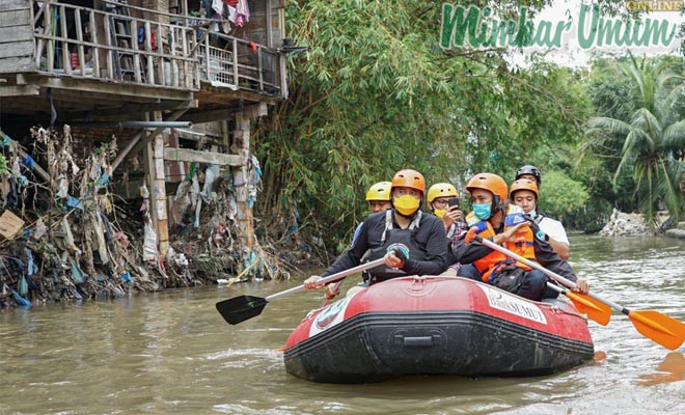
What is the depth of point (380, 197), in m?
10.109
